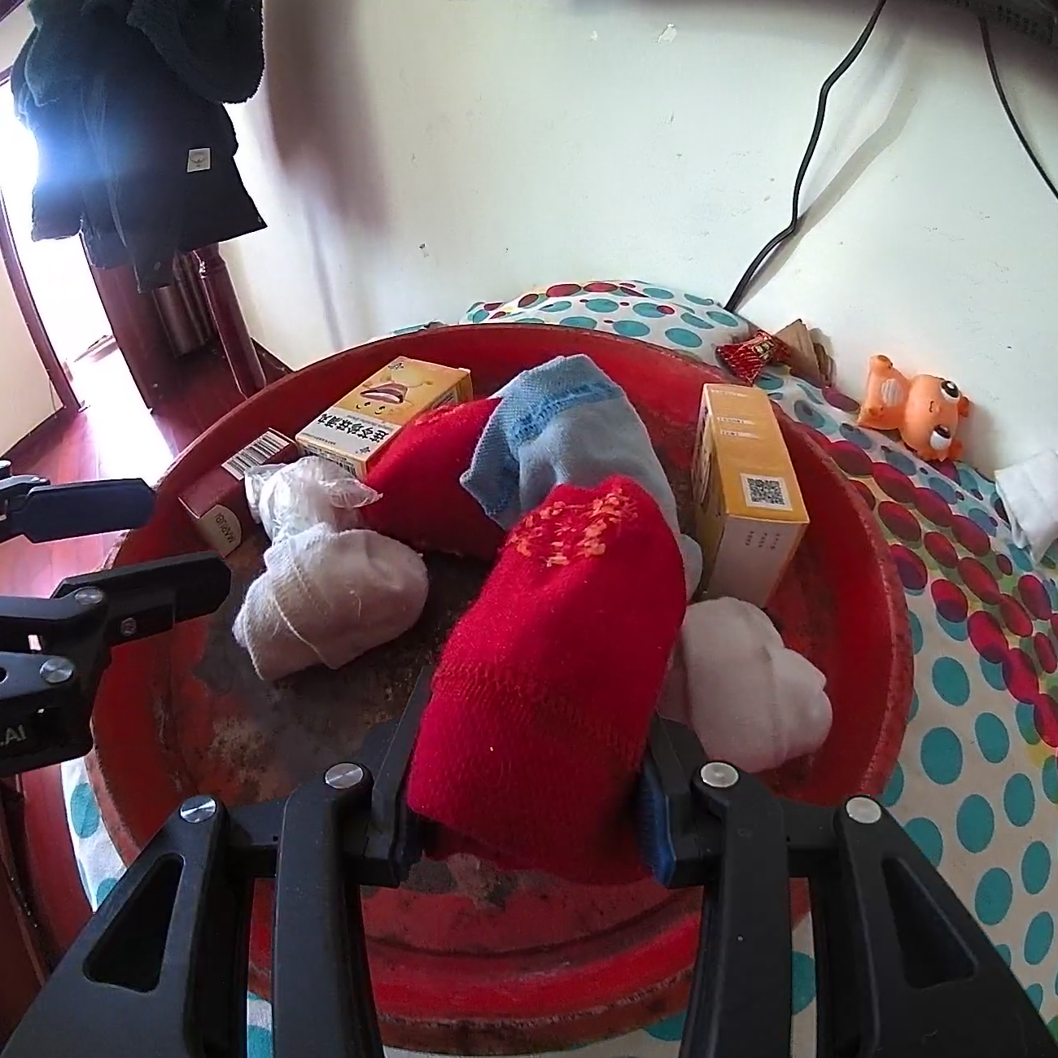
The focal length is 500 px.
- To crop the pale blue sock roll near (573, 440) out of this picture while leaving the orange toy in, which edge, left or right, should the crop come from?
= left
- Would pushing the orange toy to the right, as seen from the camera, move it toward the red sock roll near (557, 652)?
= no
- Using a camera frame where z increases straight out from the lens, is the z value of the orange toy larger than that of the red sock roll near (557, 652)?
= yes
- The yellow carton near (752, 481) lands on which side, right or left, if the image is flipped side-to-side?
= left
- If the orange toy were perfectly sharp in this shot, would any blur on the red sock roll near (557, 652) come from it being behind the focus or in front of the focus?
= in front of the focus
